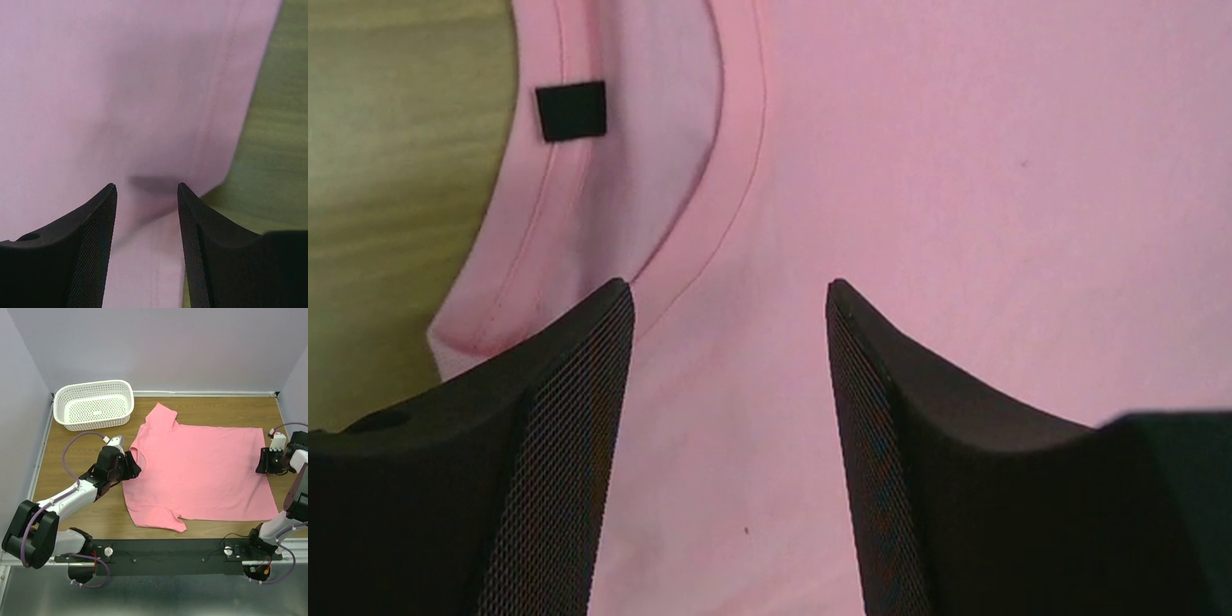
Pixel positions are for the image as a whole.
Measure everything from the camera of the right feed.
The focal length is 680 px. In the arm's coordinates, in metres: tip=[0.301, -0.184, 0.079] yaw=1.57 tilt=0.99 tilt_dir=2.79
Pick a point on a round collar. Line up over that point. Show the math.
Round collar: pixel (734, 120)
Going straight down, the gripper lands at: (642, 271)
Error right in the image ≈ 0.030 m
Error up in the image ≈ 0.047 m
Image right, in the arm's axes = (cos(yaw), sin(yaw)) = (cos(1.57), sin(1.57)) = (0.001, 1.000)
Image up, in the arm's axes = (-sin(yaw), cos(yaw)) = (-1.000, 0.001)
Move = error right · image right + error up · image up = 0.030 · (0.001, 1.000) + 0.047 · (-1.000, 0.001) = (-0.047, 0.030) m
Goal = tip + move = (0.301, -0.184) + (-0.047, 0.030) = (0.254, -0.154) m
Distance to move = √((-0.047)² + 0.030²) = 0.056 m
Already lined up (within 0.02 m)? 0.056 ≥ 0.02, so no
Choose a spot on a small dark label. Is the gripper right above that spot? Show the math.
Small dark label: pixel (571, 112)
Going straight down, the gripper lands at: (642, 271)
Error right in the image ≈ -0.022 m
Error up in the image ≈ 0.045 m
Image right, in the arm's axes = (cos(yaw), sin(yaw)) = (cos(1.57), sin(1.57)) = (0.001, 1.000)
Image up, in the arm's axes = (-sin(yaw), cos(yaw)) = (-1.000, 0.001)
Move = error right · image right + error up · image up = -0.022 · (0.001, 1.000) + 0.045 · (-1.000, 0.001) = (-0.045, -0.022) m
Goal = tip + move = (0.301, -0.184) + (-0.045, -0.022) = (0.256, -0.206) m
Distance to move = √((-0.045)² + (-0.022)²) = 0.050 m
Lined up (within 0.02 m)? 0.050 ≥ 0.02, so no
